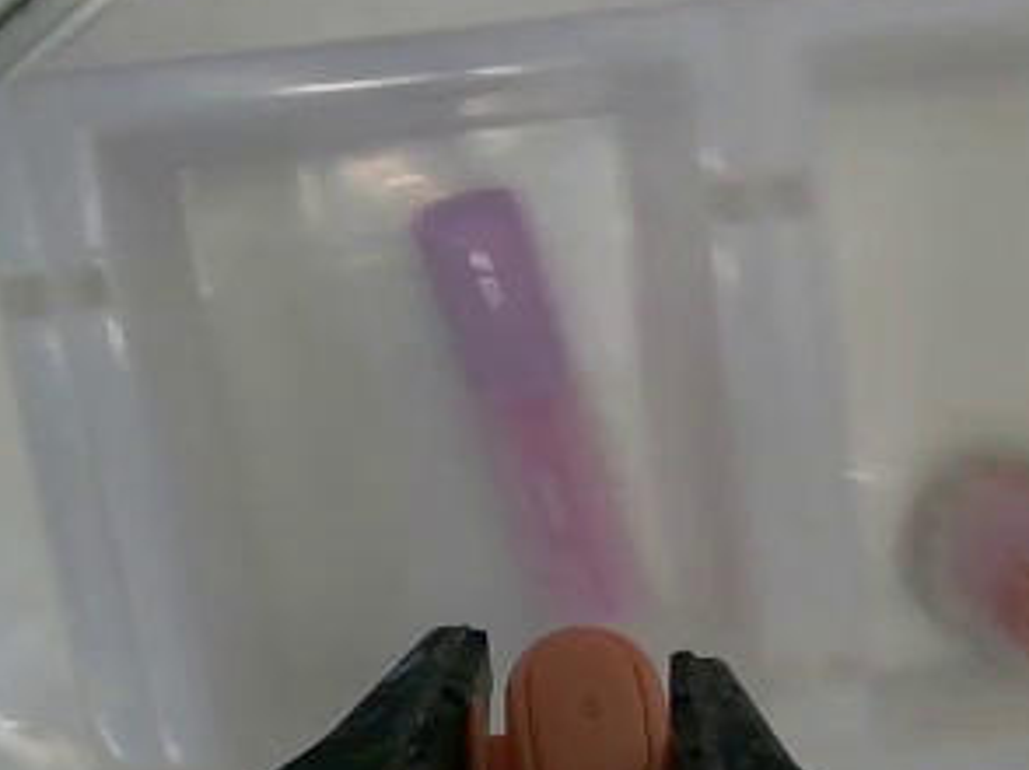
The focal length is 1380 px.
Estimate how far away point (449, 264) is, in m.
0.305
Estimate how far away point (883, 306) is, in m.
0.327
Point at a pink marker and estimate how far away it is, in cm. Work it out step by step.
Position in the image: (474, 239)
Opposite edges: (485, 425), (574, 395)
Apparent size = √((574 - 485)² + (425 - 395)²) = 94 px
True size ≈ 2.1 cm
Distance = focal length · true size / apparent size = 1380 · 2.1 / 94 = 30.8 cm
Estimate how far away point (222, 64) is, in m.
0.224
